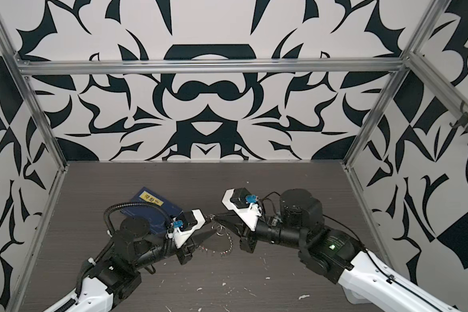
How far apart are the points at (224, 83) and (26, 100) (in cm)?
66.7
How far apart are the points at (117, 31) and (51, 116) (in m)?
0.418
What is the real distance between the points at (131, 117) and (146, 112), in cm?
6.0
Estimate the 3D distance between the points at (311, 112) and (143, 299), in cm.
86.4
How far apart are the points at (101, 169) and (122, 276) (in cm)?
76.9
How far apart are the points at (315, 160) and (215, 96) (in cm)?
52.5
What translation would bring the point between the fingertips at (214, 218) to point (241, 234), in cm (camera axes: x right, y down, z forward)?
5.4, 3.1, -4.1
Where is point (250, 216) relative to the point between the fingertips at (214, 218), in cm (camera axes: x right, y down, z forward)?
6.9, -0.9, -6.8
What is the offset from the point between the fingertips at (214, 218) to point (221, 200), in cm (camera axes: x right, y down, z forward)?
0.8, -4.1, -9.8
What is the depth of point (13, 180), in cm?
95.5
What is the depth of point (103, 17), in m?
0.848
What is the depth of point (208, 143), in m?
1.195
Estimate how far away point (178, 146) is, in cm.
122.2
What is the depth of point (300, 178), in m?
1.234
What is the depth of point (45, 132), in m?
1.119
